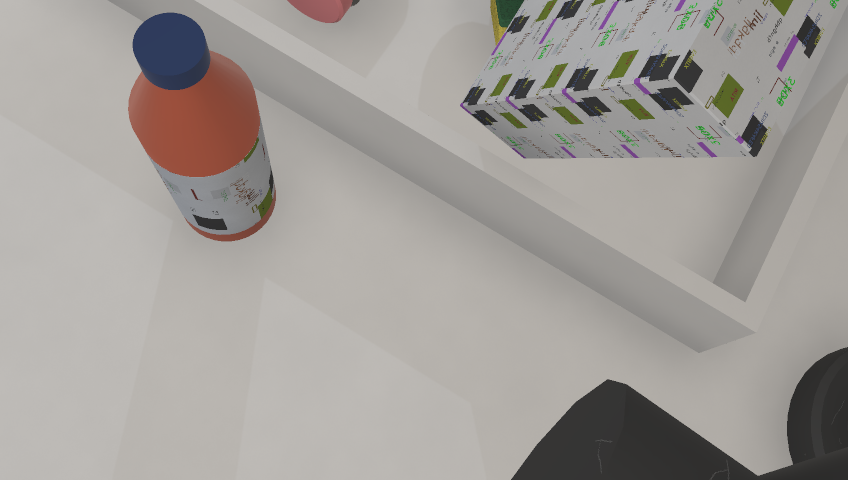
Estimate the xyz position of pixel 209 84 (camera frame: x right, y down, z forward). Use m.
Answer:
(-0.096, -0.070, 0.359)

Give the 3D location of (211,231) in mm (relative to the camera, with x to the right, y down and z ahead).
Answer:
(-130, -5, 489)

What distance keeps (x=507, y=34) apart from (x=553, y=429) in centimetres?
31.2

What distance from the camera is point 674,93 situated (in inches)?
12.88

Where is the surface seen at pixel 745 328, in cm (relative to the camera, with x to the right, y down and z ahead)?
(18.1, 5.0, 45.1)

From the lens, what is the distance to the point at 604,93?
1.185 ft

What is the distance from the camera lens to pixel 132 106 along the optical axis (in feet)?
1.245

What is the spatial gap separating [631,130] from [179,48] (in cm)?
20.9

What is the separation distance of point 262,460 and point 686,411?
10.45 inches

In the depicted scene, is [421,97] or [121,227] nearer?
[121,227]

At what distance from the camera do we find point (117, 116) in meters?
0.525

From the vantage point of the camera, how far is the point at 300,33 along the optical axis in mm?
553

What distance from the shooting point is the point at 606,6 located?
398 millimetres

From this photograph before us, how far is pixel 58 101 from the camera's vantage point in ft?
1.718

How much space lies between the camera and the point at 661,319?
50.5 cm

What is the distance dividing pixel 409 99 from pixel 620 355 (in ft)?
0.724

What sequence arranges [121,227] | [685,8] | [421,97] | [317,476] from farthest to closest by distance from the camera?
[421,97]
[121,227]
[317,476]
[685,8]

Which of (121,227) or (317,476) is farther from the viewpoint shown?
(121,227)

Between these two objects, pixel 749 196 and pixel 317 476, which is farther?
pixel 749 196

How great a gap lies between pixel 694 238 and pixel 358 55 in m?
0.261

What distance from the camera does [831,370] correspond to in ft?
1.610

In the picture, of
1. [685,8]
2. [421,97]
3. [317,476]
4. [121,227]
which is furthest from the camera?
[421,97]
